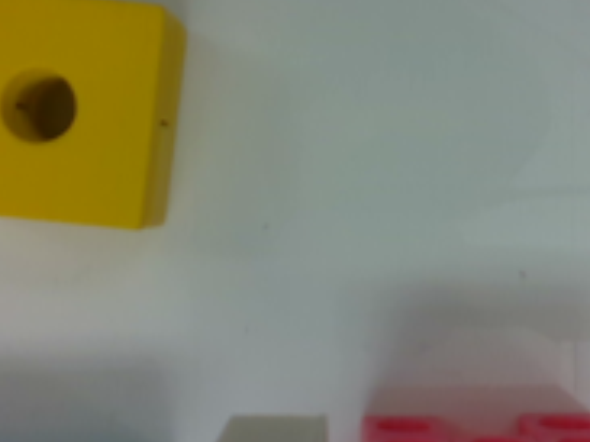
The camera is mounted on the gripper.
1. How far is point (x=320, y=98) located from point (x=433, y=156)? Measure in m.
0.031
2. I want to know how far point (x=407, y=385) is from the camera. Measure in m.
0.239
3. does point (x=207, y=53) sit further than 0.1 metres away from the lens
yes
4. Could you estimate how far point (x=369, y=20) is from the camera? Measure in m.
0.238
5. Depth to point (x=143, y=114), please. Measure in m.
0.214
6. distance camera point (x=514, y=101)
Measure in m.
0.237
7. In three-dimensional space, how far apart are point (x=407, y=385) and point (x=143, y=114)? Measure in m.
0.090
